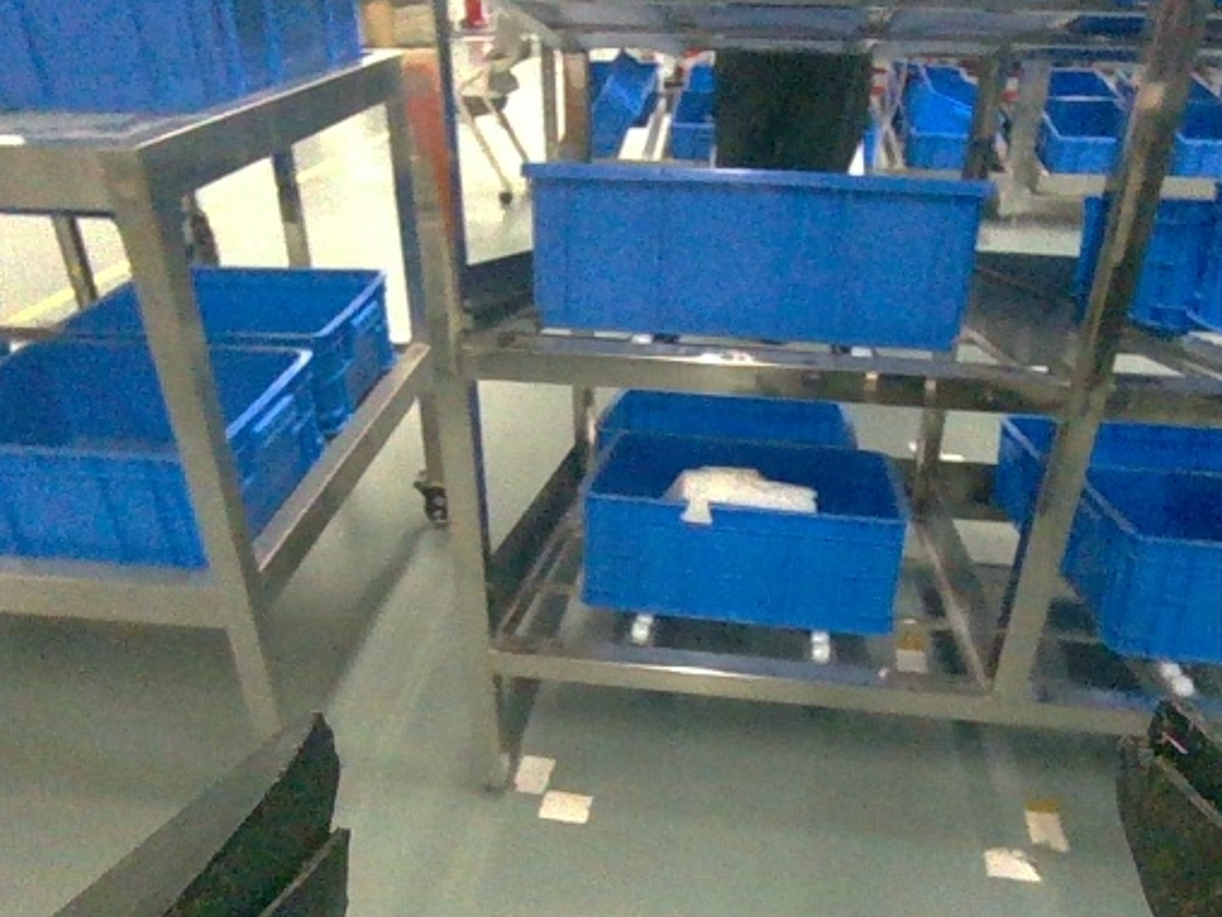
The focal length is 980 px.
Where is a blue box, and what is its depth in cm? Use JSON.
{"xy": [831, 258], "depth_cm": 100.0}
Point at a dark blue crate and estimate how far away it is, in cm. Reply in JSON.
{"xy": [761, 566], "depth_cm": 126.4}
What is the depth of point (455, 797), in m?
1.39
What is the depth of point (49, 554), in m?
1.21
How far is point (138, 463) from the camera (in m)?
1.11
